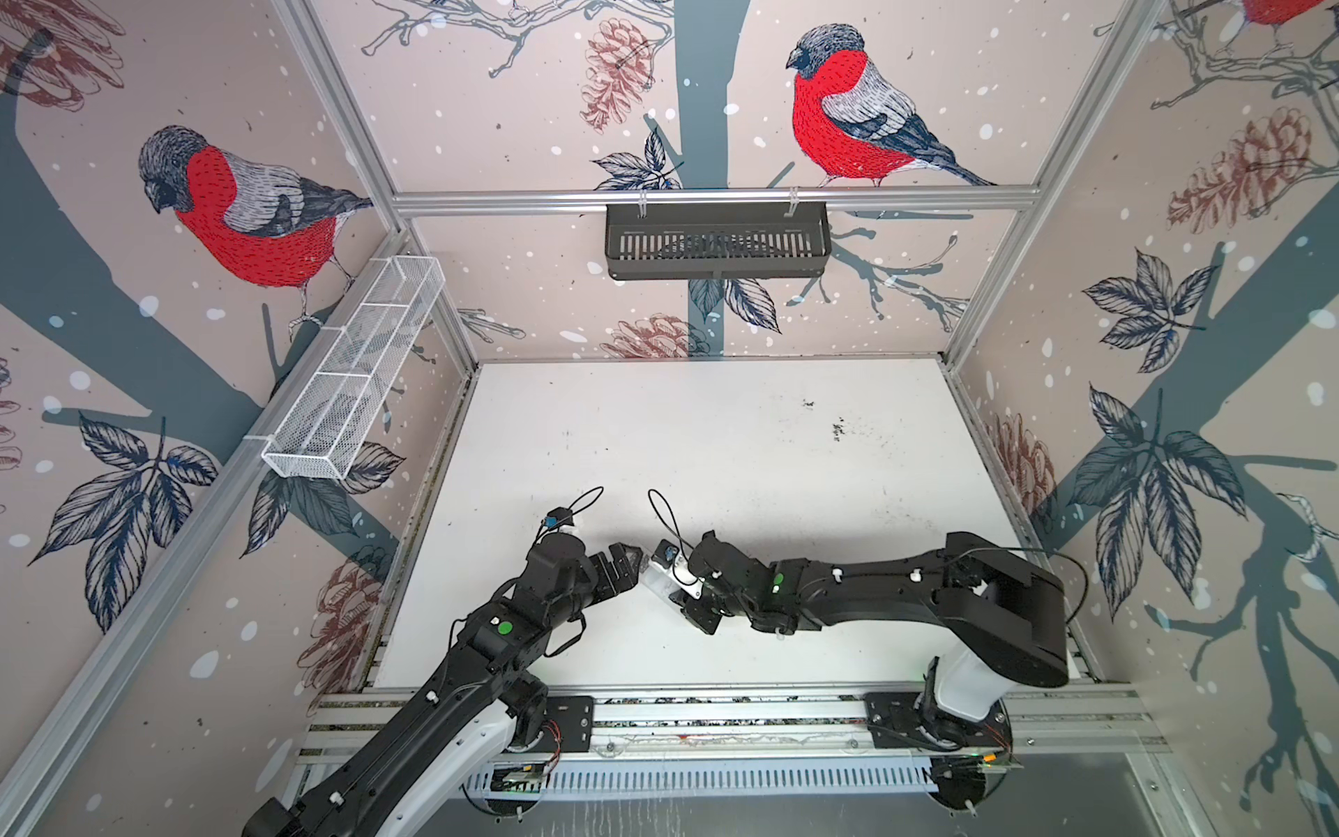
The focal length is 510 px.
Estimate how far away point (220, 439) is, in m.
0.643
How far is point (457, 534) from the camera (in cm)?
96.6
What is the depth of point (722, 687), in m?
0.801
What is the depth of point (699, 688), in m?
0.800
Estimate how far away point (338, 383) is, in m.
0.781
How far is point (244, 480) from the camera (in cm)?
61.7
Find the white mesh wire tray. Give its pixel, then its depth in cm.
(320, 434), 72.2 cm
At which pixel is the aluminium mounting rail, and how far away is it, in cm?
(1094, 721), 75.0 cm
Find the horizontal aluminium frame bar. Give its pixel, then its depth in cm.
(943, 200), 94.4 cm
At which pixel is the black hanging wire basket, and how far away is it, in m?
(641, 240), 0.979 m
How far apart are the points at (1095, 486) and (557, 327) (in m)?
1.108
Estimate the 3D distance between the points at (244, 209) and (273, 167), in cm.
9.0
